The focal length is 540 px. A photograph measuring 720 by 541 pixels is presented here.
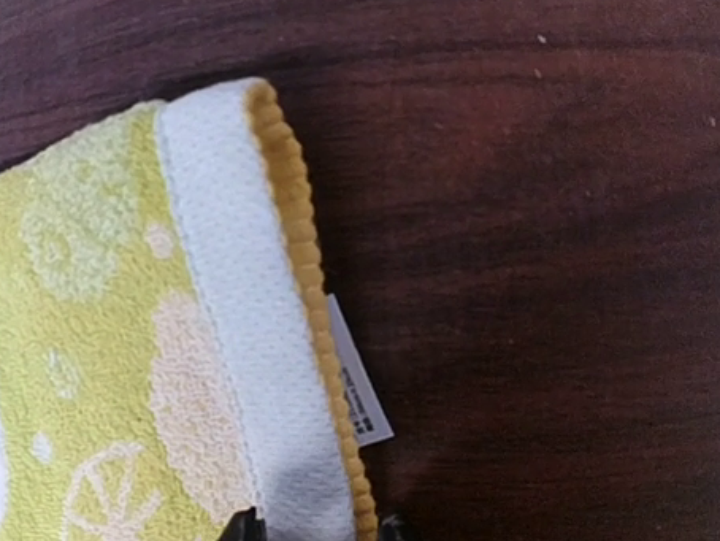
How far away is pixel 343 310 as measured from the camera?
0.102 m

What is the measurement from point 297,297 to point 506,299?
0.123 ft

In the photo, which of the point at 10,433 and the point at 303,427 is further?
the point at 10,433

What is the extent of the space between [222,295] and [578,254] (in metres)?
0.064

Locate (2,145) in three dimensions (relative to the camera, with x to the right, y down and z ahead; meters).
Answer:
(-0.098, -0.034, 0.122)

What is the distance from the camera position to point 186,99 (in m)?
0.094

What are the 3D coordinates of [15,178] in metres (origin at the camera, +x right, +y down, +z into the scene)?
(-0.084, -0.022, 0.111)

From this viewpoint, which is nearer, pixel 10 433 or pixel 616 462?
pixel 616 462

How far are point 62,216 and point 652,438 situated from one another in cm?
13.1

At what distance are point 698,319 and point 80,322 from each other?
0.128 metres

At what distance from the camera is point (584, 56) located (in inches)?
3.50

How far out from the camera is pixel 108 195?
0.340ft

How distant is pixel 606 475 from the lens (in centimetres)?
9.2

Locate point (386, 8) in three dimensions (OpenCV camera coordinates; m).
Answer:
(0.006, -0.051, 0.097)

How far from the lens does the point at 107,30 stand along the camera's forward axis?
0.112 m

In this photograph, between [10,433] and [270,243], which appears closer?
[270,243]

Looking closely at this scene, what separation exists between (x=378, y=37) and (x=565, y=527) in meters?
0.103

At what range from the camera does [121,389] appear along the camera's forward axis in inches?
4.25

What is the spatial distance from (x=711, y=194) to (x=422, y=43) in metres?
0.062

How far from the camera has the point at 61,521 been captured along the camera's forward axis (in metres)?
0.115

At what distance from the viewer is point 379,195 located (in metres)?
0.099
